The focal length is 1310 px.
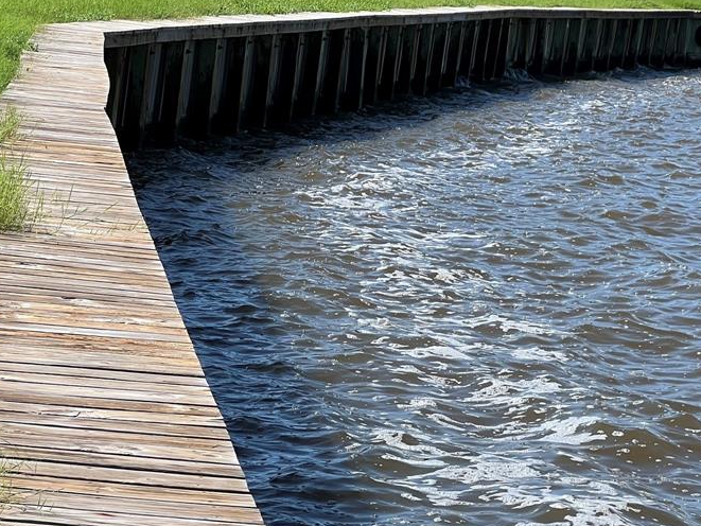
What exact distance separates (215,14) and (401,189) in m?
5.04

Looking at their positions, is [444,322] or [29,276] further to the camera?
[444,322]

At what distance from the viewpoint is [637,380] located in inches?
357

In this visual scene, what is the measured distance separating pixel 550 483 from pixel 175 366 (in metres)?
2.74

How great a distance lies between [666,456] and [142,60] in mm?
9880

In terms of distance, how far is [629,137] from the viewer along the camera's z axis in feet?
67.5

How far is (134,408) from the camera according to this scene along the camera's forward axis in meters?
4.94

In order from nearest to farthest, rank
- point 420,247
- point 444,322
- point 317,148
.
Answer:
point 444,322, point 420,247, point 317,148

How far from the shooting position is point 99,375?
522cm

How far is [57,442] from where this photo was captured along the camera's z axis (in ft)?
15.0

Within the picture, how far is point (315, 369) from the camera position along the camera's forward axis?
8.77 meters

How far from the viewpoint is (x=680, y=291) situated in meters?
11.5

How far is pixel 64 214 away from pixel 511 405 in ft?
10.0

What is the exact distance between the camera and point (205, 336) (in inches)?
369

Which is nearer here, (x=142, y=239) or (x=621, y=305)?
(x=142, y=239)

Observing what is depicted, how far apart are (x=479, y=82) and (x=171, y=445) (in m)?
23.2

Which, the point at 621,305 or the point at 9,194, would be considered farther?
the point at 621,305

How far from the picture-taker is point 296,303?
33.5ft

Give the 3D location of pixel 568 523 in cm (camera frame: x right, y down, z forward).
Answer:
(115, 137, 682)

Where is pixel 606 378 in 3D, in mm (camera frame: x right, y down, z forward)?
(1772, 797, 9047)

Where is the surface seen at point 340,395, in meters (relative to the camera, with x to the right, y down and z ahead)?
(-0.06, 0.85, 8.38)

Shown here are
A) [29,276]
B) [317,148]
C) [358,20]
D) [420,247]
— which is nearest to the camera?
[29,276]

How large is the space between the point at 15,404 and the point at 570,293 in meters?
7.04
